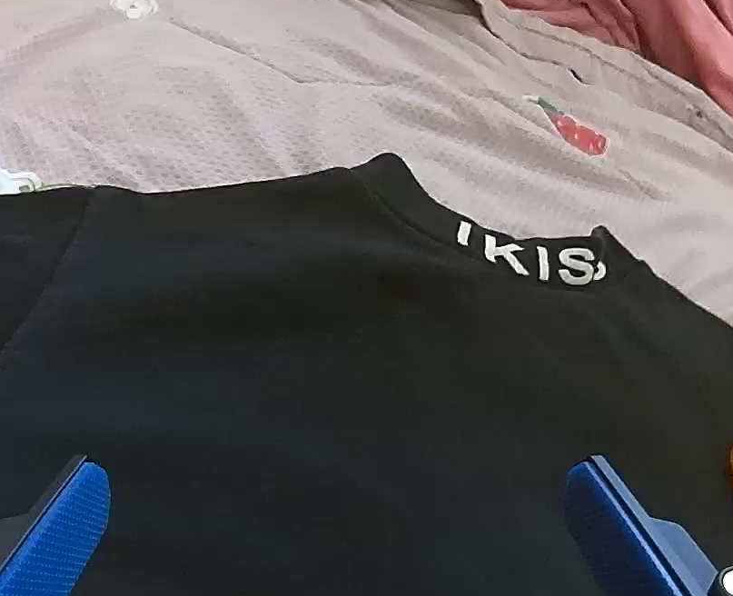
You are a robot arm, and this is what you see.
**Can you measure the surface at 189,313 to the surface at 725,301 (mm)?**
Around 326 mm, point to point.

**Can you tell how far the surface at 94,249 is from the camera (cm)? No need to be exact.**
Roughly 17 cm from the viewpoint.

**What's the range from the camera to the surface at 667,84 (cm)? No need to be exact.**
The camera is 47 cm from the surface at 667,84.

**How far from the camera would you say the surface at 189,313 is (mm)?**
166 mm.

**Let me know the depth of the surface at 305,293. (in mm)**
186 mm or so.

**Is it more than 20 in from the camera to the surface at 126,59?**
no

